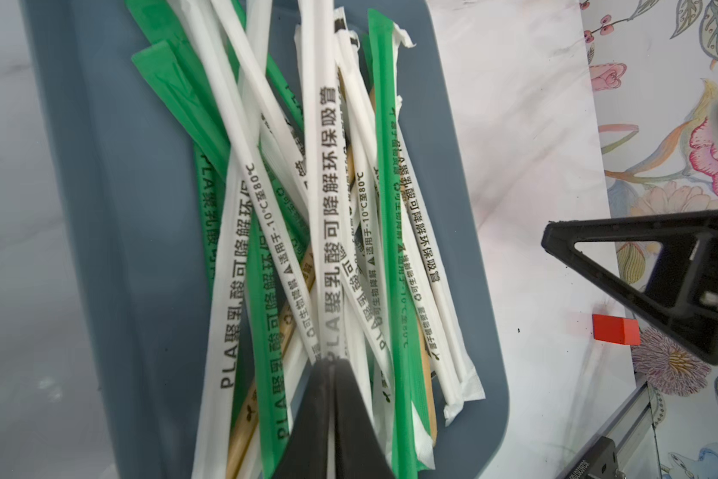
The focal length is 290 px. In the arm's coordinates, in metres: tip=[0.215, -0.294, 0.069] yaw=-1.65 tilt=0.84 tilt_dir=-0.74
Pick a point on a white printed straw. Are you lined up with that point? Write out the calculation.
White printed straw: pixel (326, 185)
Where the gripper would land, going straight down: (288, 353)
Error right in the image ≈ 0.010 m
Error up in the image ≈ 0.066 m
Image right, in the arm's axes = (cos(yaw), sin(yaw)) = (cos(-1.65), sin(-1.65)) = (-0.079, -0.997)
Image up, in the arm's axes = (-sin(yaw), cos(yaw)) = (0.997, -0.079)
Move = error right × image right + error up × image up = 0.010 × (-0.079, -0.997) + 0.066 × (0.997, -0.079) = (0.065, -0.015) m
New position = tip + move = (0.215, -0.294) + (0.065, -0.015) = (0.280, -0.309) m
Distance to move = √(0.065² + (-0.015)²) = 0.067 m
Lined up (within 0.02 m)? 0.067 ≥ 0.02, so no
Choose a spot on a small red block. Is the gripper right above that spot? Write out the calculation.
Small red block: pixel (615, 329)
Where the gripper would land, going straight down: (288, 353)
Error right in the image ≈ 0.440 m
Error up in the image ≈ -0.042 m (as if seen from straight overhead; perspective puts the point's pixel above the landing spot)
Image right, in the arm's axes = (cos(yaw), sin(yaw)) = (cos(-1.65), sin(-1.65)) = (-0.079, -0.997)
Image up, in the arm's axes = (-sin(yaw), cos(yaw)) = (0.997, -0.079)
Move = error right × image right + error up × image up = 0.440 × (-0.079, -0.997) + (-0.042) × (0.997, -0.079) = (-0.077, -0.435) m
New position = tip + move = (0.215, -0.294) + (-0.077, -0.435) = (0.138, -0.729) m
Distance to move = √((-0.077)² + (-0.435)²) = 0.442 m
Lined up (within 0.02 m)? 0.442 ≥ 0.02, so no
